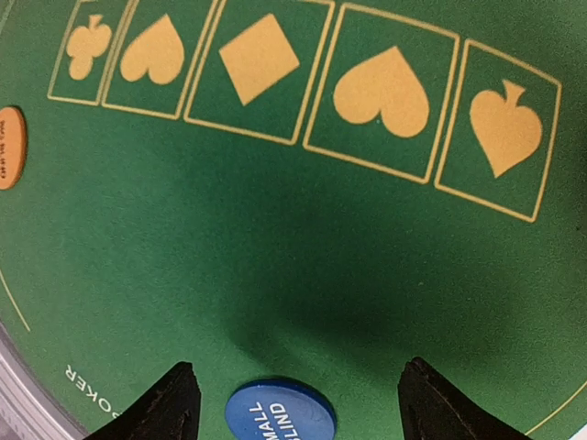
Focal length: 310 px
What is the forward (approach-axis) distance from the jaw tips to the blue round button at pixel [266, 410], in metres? 0.007 m
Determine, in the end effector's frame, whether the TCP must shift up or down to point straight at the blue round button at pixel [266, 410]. down
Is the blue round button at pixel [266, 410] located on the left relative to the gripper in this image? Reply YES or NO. YES
